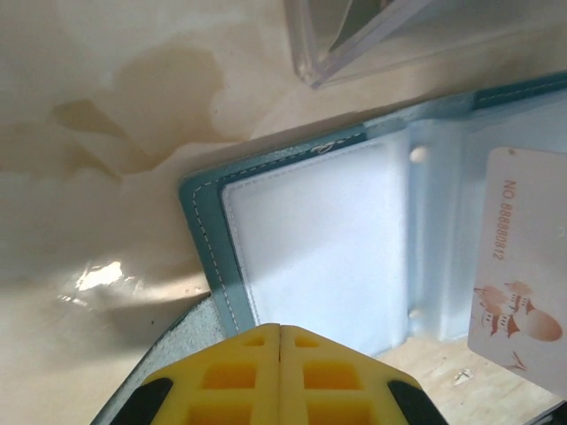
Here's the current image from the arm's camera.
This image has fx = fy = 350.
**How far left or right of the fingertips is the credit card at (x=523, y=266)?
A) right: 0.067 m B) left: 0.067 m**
A) right: 0.067 m

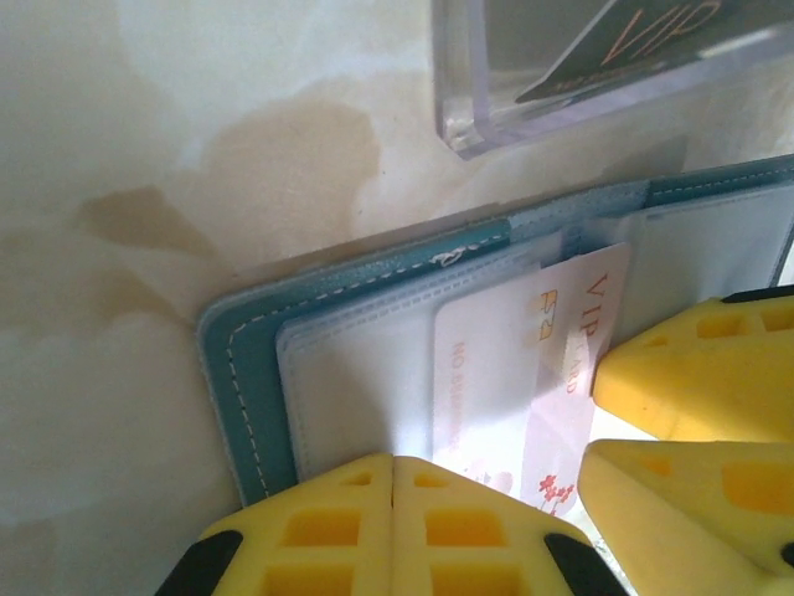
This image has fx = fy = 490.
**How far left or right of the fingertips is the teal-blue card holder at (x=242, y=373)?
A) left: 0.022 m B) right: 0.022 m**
A) left: 0.022 m

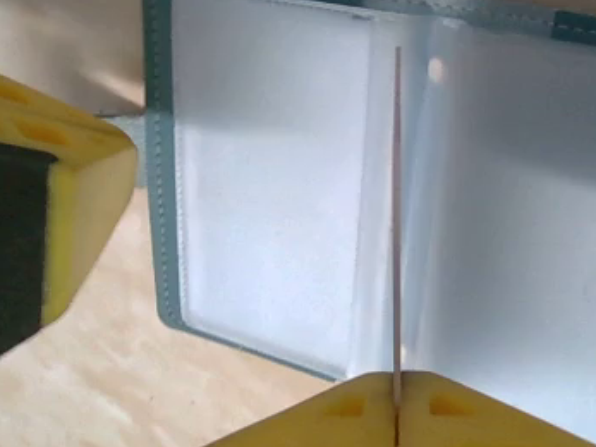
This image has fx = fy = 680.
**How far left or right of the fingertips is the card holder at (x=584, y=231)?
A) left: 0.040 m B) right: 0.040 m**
B) right: 0.040 m

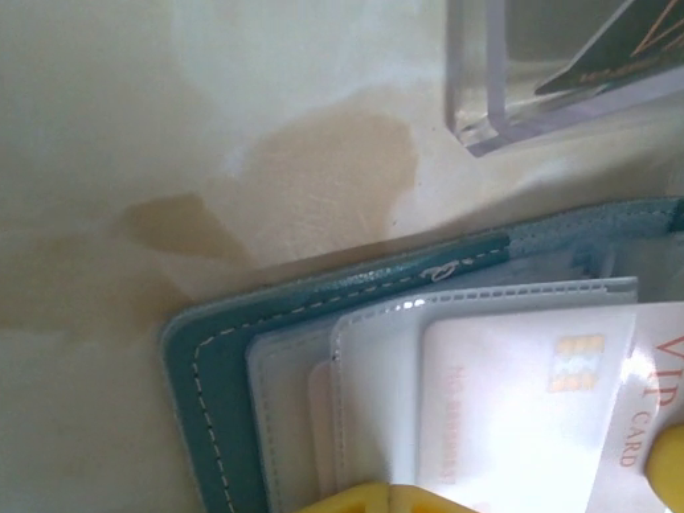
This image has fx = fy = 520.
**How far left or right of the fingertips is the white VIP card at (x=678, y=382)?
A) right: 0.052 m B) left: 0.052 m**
A) right: 0.052 m

